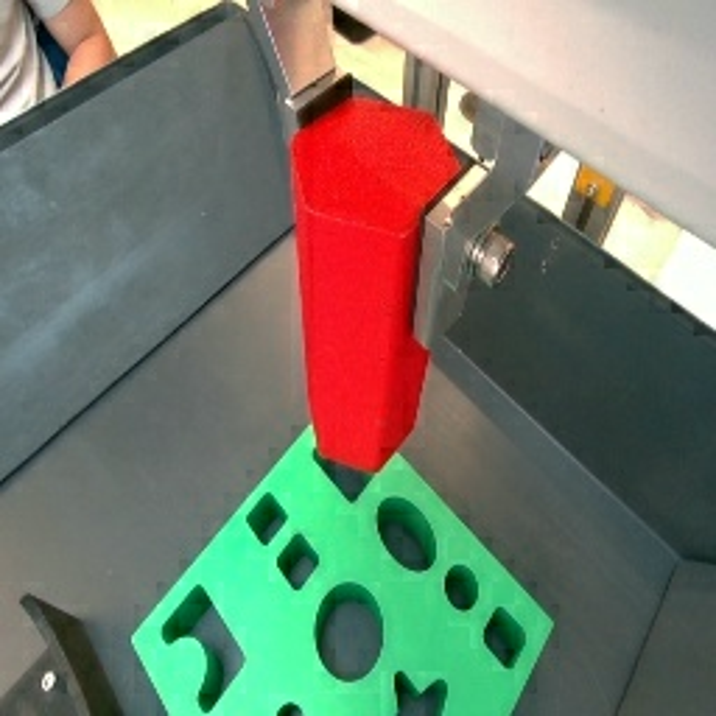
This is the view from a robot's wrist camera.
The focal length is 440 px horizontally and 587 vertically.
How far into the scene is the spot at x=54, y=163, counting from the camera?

41.2 cm

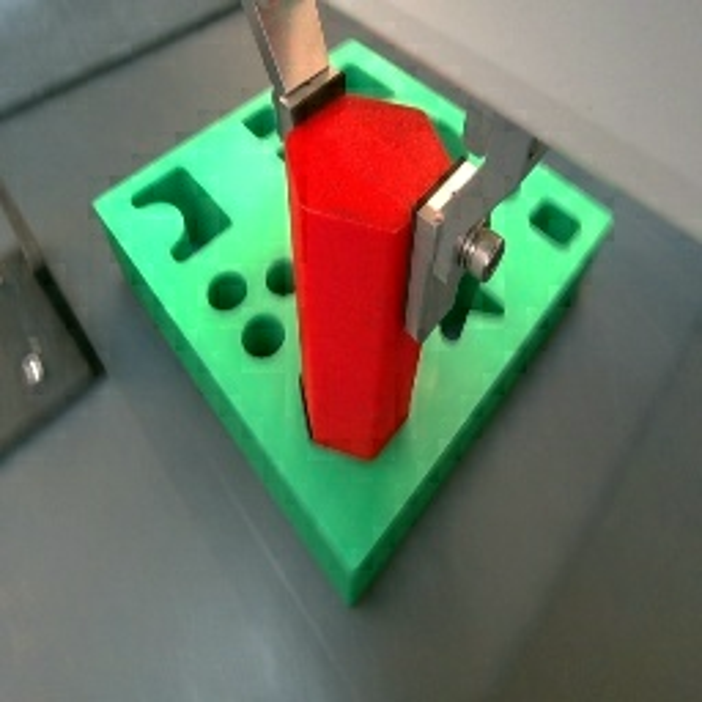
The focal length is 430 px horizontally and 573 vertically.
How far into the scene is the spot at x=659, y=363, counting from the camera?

27.4 cm

